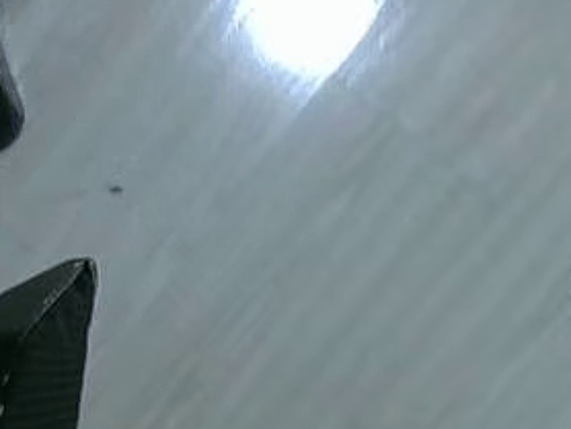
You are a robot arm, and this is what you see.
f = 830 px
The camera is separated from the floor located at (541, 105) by 63.0 cm.
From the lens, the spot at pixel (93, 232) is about 63.4 cm away.
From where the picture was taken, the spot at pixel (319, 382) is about 68.0 cm away.
